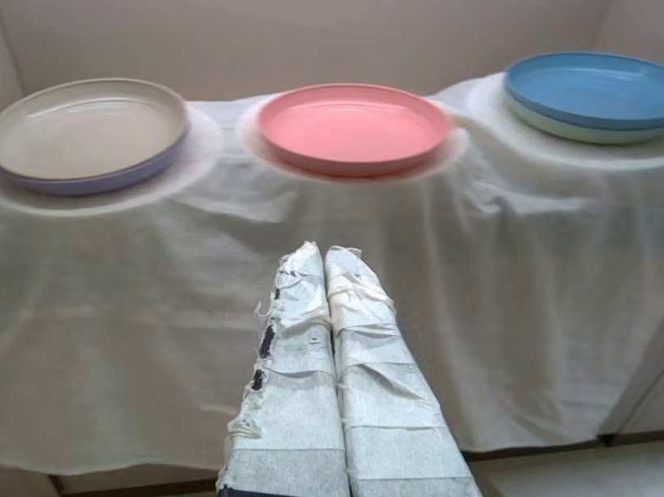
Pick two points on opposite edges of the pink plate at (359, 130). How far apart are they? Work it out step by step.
Actual size ≈ 19.5 cm
Endpoints: (259, 130), (449, 130)
Size in pixels = 449 − 259 = 190 px
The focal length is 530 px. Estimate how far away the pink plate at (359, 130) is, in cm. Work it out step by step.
Distance from the camera = focal length × actual size ÷ size in pixels = 530 × 19.5 ÷ 190 = 54.4 cm
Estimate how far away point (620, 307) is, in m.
0.558
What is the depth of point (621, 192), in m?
0.502
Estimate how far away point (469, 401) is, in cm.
58.0
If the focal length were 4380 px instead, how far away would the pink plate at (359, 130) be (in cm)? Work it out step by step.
Distance from the camera = focal length × actual size ÷ size in pixels = 4380 × 19.5 ÷ 190 = 449.5 cm
